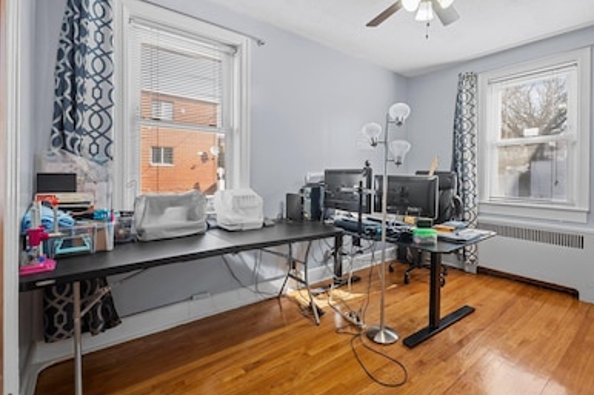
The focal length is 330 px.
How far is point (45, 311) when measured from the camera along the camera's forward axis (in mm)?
2094

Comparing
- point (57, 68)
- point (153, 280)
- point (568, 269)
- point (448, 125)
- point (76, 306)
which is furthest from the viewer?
point (448, 125)

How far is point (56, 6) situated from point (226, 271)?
7.12ft

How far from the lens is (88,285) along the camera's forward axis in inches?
90.4

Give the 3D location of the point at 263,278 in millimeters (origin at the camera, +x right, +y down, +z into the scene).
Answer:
(-277, 727, 3116)

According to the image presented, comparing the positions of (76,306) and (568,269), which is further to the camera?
(568,269)

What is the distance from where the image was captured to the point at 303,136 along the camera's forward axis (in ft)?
11.2

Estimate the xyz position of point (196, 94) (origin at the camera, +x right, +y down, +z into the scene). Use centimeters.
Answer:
(-82, -88, 281)

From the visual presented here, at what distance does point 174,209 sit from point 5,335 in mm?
1107

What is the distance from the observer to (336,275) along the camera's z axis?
3.45 metres

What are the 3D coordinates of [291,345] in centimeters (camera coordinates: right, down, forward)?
(-2, 98, 232)

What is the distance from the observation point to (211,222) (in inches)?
110

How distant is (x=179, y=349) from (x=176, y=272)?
553 millimetres

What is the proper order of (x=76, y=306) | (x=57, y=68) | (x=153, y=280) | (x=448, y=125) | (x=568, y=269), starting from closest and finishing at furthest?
(x=76, y=306) < (x=57, y=68) < (x=153, y=280) < (x=568, y=269) < (x=448, y=125)

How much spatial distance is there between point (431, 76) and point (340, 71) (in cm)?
138

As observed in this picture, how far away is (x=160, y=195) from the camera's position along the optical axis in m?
2.30

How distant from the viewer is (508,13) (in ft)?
8.60

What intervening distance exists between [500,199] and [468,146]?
0.71 metres

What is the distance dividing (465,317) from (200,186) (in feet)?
7.99

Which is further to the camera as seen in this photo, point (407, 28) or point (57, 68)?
point (407, 28)

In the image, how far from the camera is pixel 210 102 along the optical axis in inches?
114

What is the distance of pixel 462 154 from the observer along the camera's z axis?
3.68 meters

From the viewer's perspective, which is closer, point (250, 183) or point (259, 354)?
point (259, 354)
